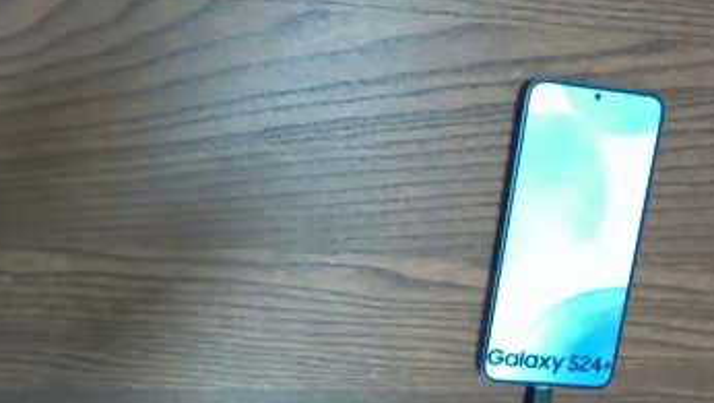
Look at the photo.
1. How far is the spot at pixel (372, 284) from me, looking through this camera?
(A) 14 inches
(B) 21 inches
(A)
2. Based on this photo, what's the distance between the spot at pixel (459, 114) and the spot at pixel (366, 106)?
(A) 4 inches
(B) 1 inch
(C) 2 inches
(C)
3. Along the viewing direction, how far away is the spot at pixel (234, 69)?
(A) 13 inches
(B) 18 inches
(A)
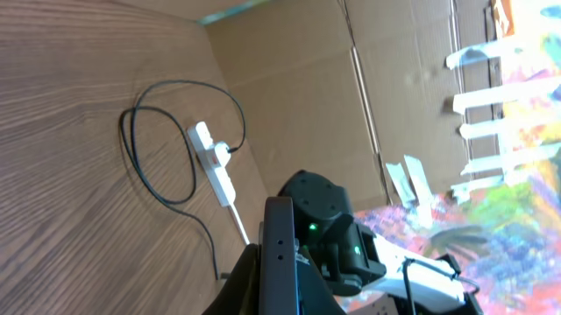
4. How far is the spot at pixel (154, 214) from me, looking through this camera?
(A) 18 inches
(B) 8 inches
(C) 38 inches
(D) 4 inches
(A)
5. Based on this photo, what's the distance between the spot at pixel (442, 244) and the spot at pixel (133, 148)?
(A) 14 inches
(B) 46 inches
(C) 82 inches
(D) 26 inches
(B)
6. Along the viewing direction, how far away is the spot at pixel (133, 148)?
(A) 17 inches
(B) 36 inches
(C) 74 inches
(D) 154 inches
(A)
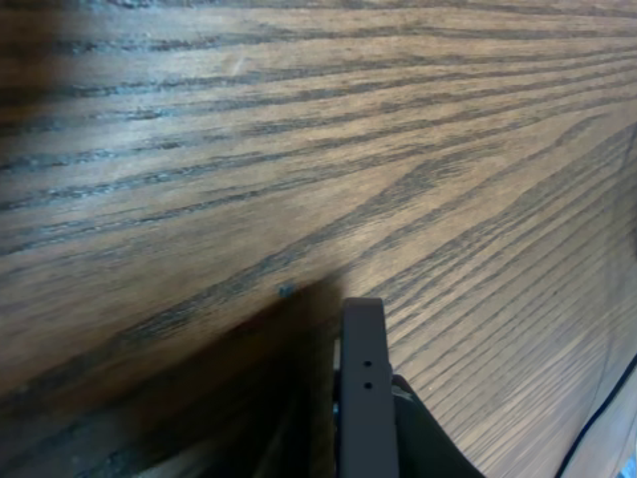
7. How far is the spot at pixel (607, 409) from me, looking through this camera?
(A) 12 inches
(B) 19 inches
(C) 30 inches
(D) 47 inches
(A)
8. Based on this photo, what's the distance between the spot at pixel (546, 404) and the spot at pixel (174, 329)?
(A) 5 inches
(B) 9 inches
(B)
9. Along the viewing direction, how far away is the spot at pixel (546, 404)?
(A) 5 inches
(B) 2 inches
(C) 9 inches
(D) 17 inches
(C)
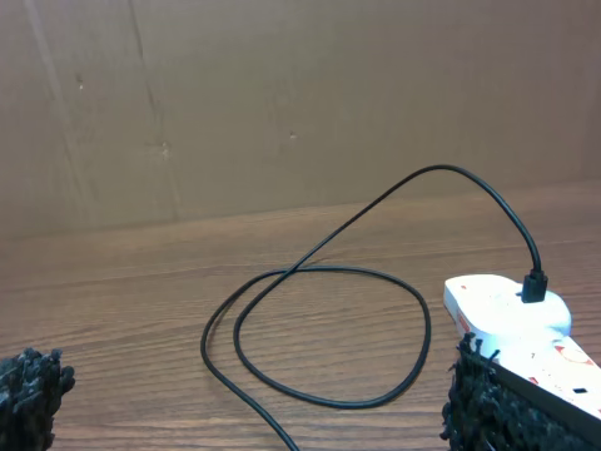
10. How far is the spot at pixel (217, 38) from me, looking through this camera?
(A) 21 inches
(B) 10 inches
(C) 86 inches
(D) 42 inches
(A)
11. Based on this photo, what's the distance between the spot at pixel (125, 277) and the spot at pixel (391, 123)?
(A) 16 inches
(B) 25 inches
(A)
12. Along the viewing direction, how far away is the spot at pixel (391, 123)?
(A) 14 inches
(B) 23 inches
(B)
